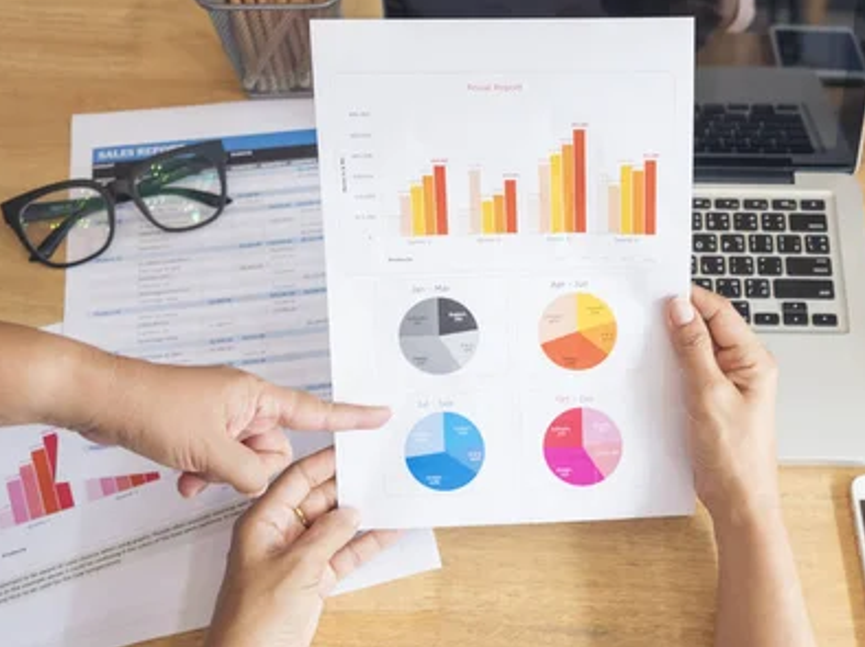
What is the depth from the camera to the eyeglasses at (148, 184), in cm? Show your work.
Opposite edges: (7, 225), (228, 158)
Physical size across the line of sight ~ 19.2 cm
Size in the image = sqrt((228 - 7)**2 + (225 - 158)**2) = 231 px
Focal length ~ 1190 px
Depth = focal length * physical size / size in the image = 1190 * 19.2 / 231 = 98.9 cm
